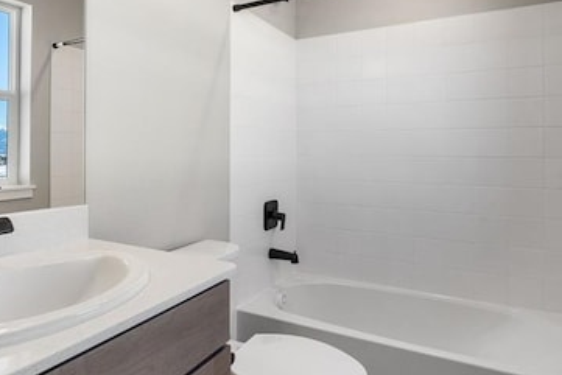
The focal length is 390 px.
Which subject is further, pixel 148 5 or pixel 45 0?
pixel 148 5

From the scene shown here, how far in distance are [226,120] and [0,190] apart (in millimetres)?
1059

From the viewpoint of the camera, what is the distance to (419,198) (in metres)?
2.20

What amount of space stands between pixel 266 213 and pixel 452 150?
1064mm

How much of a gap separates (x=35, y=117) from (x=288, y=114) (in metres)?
1.59

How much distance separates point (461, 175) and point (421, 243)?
0.43 meters

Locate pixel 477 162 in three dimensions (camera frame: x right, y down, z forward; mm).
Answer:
(1019, -141, 2066)

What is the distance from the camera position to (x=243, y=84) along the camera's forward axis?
6.49 feet

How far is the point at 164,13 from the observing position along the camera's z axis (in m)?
1.47

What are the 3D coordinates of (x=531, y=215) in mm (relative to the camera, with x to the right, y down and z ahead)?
(1233, 127, 1987)

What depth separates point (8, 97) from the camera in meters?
0.98

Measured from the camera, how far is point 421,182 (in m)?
2.19

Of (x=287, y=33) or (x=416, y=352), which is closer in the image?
(x=416, y=352)

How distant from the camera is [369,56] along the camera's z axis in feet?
7.45

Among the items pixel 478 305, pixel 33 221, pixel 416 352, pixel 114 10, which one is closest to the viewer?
pixel 33 221

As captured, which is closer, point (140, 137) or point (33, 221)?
point (33, 221)

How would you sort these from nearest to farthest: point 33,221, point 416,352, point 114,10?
point 33,221 < point 114,10 < point 416,352

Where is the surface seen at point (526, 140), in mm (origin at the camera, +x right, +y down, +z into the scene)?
(1215, -242, 1965)

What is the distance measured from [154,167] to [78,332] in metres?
0.96

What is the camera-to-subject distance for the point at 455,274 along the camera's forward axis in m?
2.16

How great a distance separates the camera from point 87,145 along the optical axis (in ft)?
3.94

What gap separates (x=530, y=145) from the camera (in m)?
1.96

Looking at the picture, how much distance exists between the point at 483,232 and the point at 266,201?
45.4 inches
